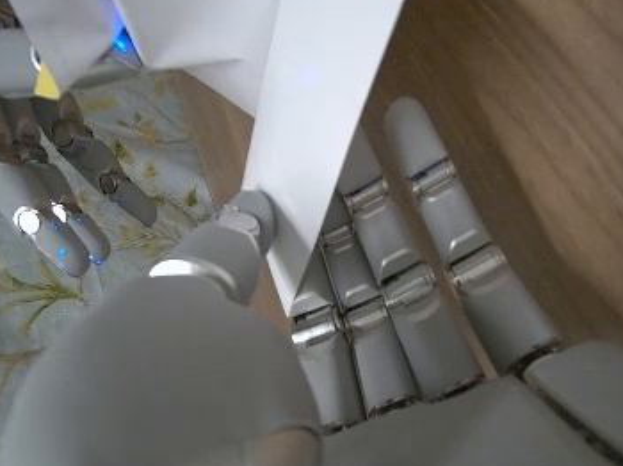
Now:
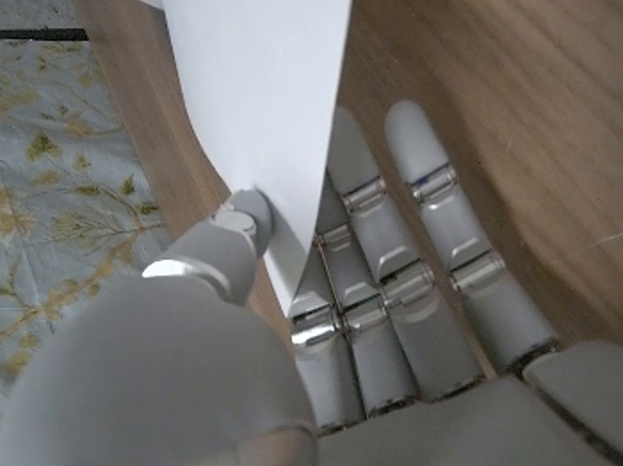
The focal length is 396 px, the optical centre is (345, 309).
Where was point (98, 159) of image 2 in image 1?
[166, 169]
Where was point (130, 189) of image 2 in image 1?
[193, 201]
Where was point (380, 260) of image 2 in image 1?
moved
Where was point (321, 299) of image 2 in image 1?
moved
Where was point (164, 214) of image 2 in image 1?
hidden
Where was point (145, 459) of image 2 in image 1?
on the gripper
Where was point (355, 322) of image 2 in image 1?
moved
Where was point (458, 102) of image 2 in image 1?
[570, 236]
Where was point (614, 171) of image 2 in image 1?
out of view
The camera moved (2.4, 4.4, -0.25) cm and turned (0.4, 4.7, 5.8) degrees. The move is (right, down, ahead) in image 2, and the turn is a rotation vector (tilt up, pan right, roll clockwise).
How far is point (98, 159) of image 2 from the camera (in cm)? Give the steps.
In image 1: (166, 169)
Lens distortion: small, but non-square pixels can throw off triangulation
Depth: about 62.3 cm
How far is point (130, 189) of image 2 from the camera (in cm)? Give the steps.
In image 1: (193, 201)
Lens distortion: small, but non-square pixels can throw off triangulation
Depth: about 61.3 cm
